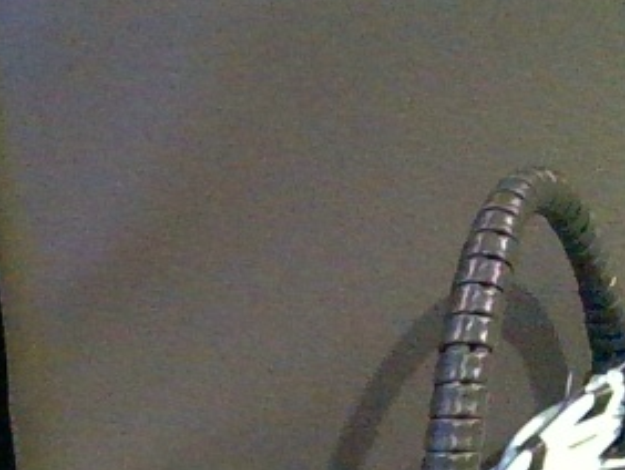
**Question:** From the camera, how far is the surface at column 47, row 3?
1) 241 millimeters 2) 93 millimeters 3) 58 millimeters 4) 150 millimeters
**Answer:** 1

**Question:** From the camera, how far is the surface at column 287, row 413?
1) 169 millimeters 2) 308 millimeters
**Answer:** 2

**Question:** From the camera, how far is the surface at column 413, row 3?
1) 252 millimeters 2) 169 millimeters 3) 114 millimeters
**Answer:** 1

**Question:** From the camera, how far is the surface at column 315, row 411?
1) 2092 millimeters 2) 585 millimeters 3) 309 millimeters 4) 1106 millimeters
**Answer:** 3

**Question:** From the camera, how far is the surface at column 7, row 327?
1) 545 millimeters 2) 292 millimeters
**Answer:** 2

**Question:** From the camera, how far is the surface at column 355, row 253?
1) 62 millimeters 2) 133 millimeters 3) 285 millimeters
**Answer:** 3

